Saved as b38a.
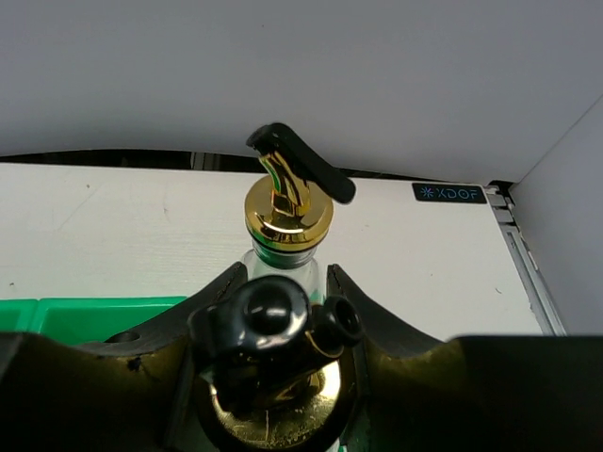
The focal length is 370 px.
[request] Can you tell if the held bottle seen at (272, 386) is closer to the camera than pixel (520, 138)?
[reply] yes
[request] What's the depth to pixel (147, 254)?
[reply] 42.2 cm, roughly.
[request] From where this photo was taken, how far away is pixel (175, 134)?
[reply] About 49.4 cm.
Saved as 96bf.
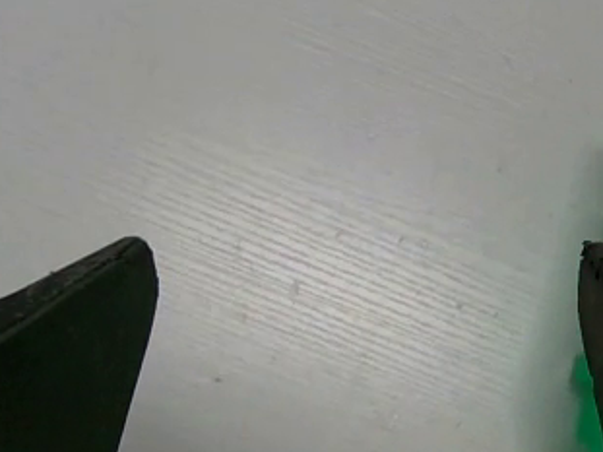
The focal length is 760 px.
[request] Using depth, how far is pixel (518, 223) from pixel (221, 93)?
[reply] That's roughly 15.9 cm.
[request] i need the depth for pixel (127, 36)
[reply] 36.7 cm from the camera.
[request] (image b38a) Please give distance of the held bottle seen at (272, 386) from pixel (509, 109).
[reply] The distance is about 49.8 cm.
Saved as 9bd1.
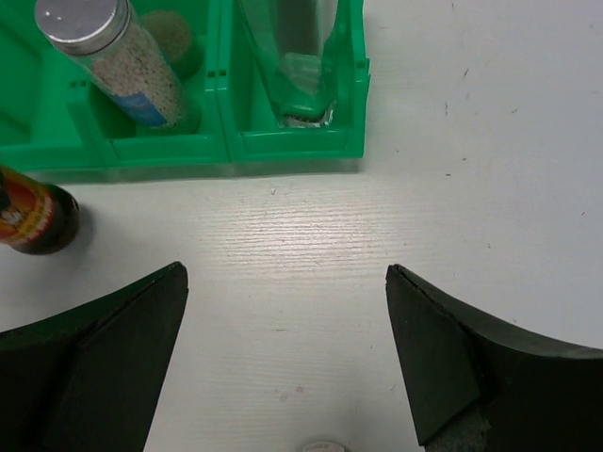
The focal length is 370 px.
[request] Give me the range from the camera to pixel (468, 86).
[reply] Pixel (468, 86) sits about 36.1 cm away.
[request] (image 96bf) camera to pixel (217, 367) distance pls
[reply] 34.2 cm or so.
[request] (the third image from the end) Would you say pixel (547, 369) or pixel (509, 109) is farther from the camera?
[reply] That's pixel (509, 109).
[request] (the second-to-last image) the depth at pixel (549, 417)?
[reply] About 35.5 cm.
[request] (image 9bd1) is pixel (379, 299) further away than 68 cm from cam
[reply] no
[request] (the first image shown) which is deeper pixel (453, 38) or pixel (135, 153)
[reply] Pixel (135, 153) sits farther back.
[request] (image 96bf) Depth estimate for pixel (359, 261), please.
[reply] It's about 35.9 cm away.
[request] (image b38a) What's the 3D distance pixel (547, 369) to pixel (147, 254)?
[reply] It's about 43.8 cm.
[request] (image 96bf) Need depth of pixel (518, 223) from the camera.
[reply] Approximately 37.2 cm.
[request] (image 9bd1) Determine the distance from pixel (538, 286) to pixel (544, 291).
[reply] It's about 0.6 cm.
